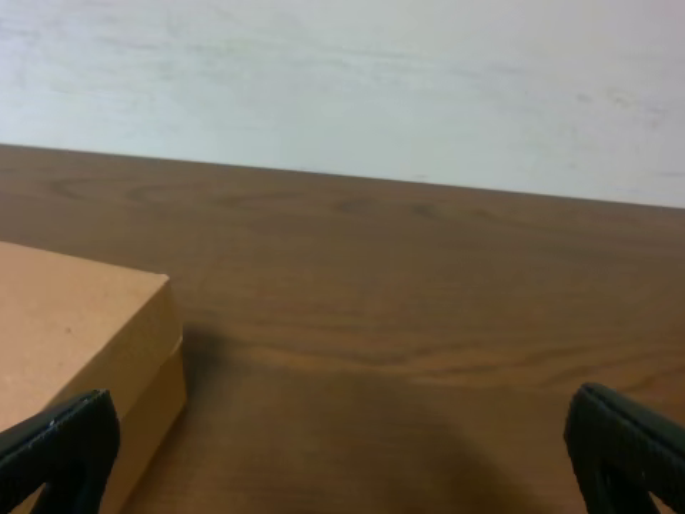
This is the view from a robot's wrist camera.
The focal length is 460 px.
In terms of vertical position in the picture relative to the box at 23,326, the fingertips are further down.
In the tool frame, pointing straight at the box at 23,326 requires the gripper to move down.
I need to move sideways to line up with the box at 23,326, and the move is 5.4 inches to the left.
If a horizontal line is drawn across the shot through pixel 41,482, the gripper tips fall above it.
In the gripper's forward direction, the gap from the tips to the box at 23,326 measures 3.8 inches.
